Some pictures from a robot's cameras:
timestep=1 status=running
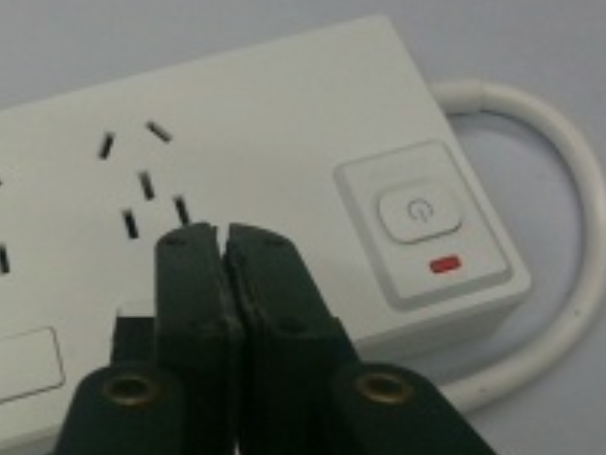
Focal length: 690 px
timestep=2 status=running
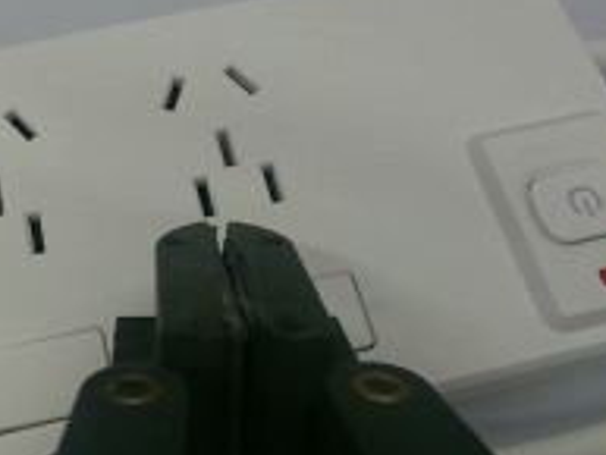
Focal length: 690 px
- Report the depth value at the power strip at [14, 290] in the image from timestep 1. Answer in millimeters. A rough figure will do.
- roughly 147 mm
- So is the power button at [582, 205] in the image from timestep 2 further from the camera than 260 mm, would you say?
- no
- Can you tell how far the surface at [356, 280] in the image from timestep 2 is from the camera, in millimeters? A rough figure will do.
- roughly 122 mm
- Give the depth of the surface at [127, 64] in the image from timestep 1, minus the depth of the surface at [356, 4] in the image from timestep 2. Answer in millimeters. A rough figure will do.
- 62 mm
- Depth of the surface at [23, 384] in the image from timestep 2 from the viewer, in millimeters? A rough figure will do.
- roughly 104 mm
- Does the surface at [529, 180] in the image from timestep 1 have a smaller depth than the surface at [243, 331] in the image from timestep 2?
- no
